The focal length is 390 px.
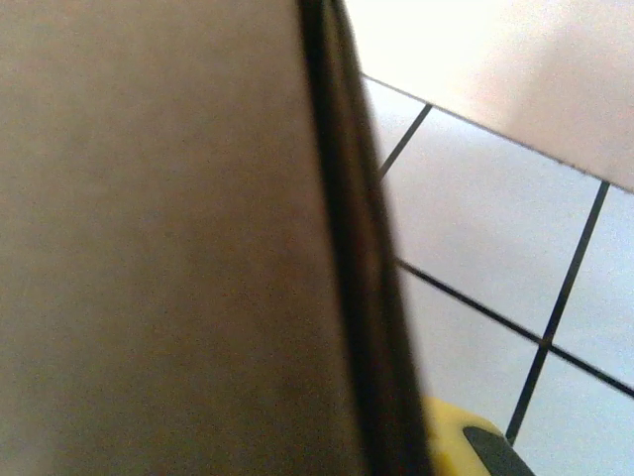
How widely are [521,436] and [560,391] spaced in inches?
0.98

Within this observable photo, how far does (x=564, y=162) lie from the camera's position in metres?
0.204

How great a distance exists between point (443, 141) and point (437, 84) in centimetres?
3.1

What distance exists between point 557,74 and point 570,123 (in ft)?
0.086

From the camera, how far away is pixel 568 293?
0.172 m

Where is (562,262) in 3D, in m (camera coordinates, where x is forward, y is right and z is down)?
(0.179, 0.113, 0.009)

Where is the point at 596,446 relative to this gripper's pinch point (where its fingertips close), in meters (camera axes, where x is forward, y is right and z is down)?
(0.051, 0.102, 0.042)

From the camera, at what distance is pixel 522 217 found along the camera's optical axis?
0.621 ft

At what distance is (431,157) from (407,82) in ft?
0.161

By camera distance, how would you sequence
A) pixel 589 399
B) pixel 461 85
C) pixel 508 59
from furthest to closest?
pixel 461 85
pixel 508 59
pixel 589 399

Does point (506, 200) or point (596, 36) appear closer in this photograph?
point (596, 36)

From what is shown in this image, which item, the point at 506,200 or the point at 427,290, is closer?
the point at 427,290

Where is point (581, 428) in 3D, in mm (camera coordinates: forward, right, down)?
(147, 101, 71)

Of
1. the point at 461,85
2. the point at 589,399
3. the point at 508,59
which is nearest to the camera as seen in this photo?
the point at 589,399

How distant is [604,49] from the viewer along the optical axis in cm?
15.6

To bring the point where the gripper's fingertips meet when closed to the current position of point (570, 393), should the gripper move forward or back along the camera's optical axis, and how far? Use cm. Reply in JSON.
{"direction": "forward", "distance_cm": 6.0}

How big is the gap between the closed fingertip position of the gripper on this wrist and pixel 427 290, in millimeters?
94

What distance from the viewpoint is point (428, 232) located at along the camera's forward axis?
0.186 metres

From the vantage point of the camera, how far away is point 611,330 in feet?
0.538

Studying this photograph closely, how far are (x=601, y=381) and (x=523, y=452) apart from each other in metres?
0.045

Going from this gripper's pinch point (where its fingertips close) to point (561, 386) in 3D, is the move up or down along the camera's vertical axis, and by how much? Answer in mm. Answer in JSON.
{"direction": "down", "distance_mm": 23}

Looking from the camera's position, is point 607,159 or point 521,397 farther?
point 607,159

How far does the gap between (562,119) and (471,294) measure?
0.098m

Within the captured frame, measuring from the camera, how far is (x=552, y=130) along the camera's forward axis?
0.194 meters

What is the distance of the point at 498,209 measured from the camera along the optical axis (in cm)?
19.2

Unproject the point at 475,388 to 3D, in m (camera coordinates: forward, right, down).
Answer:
(0.154, 0.063, 0.058)

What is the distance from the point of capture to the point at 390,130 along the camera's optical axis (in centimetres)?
21.5
